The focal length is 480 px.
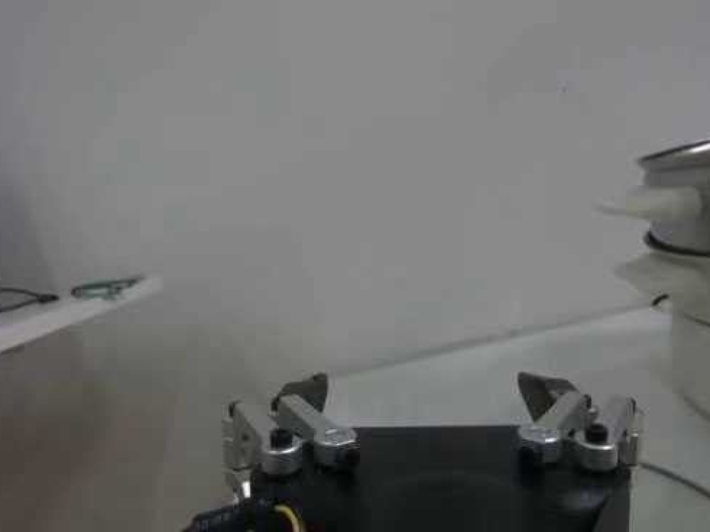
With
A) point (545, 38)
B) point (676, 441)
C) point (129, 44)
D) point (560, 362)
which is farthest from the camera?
point (129, 44)

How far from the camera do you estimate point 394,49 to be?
0.65 m

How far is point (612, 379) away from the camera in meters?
0.48

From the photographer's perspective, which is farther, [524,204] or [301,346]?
[301,346]

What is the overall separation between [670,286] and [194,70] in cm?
65.9

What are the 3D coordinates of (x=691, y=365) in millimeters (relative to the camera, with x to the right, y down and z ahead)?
(284, 83, 372)

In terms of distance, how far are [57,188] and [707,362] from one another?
864mm

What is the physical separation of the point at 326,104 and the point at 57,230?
18.30 inches

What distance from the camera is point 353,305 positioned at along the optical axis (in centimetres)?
71.8

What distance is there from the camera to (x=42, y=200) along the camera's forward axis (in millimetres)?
773

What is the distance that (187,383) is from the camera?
78.2 centimetres

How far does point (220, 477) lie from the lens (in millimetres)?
802

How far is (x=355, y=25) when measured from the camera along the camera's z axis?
2.138 ft

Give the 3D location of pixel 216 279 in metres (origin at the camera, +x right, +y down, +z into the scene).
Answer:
(-0.209, 0.021, 0.747)

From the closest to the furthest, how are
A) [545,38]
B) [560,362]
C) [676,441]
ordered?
[676,441]
[560,362]
[545,38]

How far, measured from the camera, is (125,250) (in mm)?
764

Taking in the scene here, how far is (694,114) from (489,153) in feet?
0.92

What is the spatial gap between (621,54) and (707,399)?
1.535 ft

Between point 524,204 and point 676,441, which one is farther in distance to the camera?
point 524,204

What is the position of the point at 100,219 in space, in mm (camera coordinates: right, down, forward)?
(-387, -72, 762)

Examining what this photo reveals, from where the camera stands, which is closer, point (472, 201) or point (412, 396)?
point (412, 396)

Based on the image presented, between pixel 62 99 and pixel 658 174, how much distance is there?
2.594 feet

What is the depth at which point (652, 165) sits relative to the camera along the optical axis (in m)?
0.36
